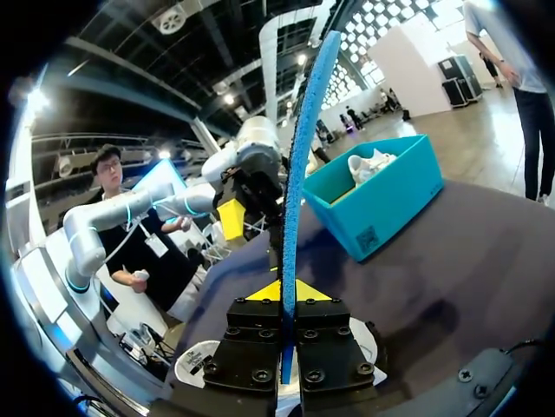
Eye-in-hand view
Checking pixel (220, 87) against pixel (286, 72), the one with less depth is pixel (220, 87).
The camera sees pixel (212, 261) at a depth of 3.5 m.
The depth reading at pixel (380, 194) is 0.3 m.
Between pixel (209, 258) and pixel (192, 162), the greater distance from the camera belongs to pixel (192, 162).
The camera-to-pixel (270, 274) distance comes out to 0.5 m.
